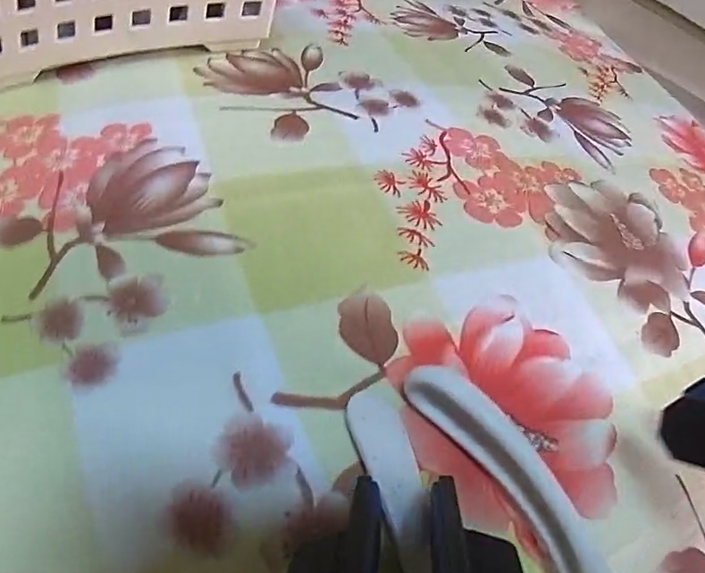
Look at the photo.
**Question:** Looking at this photo, would you say the point at [29, 535] is nearer to the camera than the point at [254, 109]? Yes or no?
**Answer:** Yes

**Question:** Judging from the image, how far is the point at [521, 130] from the point at [254, 109]?
**Answer:** My estimate is 125 mm.

**Question:** Can you tell if the point at [650, 385] is more than 280 mm away from the camera? Yes or no?
**Answer:** No

**Question:** how much behind the point at [501, 471] is the point at [535, 113]
**Answer:** The point at [535, 113] is 131 mm farther back.

**Question:** Say whether the point at [521, 130] sits closer to the lens than the point at [465, 181] does. Yes or no?
**Answer:** No

**Question:** How long would a straight line from the point at [501, 471] to the point at [650, 385] be?
**Answer:** The distance is about 73 mm.

**Question:** Say how far the point at [29, 535] is from the point at [465, 181].
**Answer:** Approximately 189 mm.

